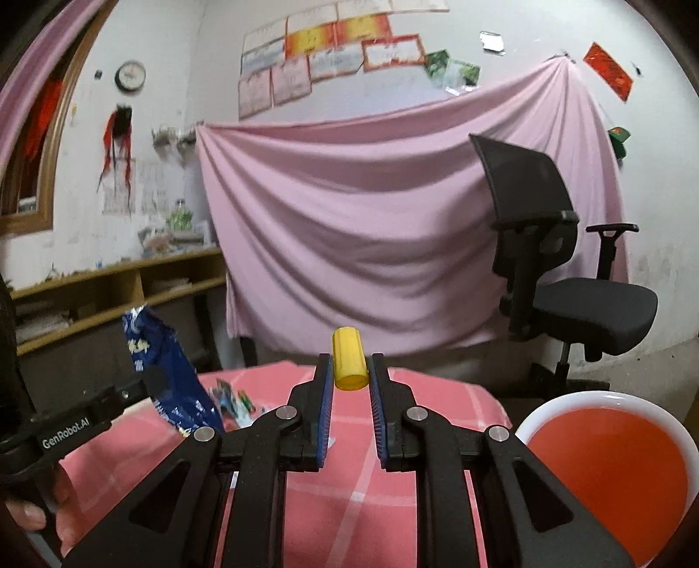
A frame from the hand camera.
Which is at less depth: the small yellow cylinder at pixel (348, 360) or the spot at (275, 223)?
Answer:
The small yellow cylinder at pixel (348, 360)
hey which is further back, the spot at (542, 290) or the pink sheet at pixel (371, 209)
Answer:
The pink sheet at pixel (371, 209)
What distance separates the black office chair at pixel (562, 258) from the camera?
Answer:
Roughly 74.1 cm
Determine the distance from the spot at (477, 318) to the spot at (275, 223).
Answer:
Roughly 87.4 cm
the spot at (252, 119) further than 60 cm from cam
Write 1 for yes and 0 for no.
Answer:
1
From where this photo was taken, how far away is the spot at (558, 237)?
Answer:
Roughly 72.0 cm
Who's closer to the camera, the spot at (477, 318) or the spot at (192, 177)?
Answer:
The spot at (477, 318)
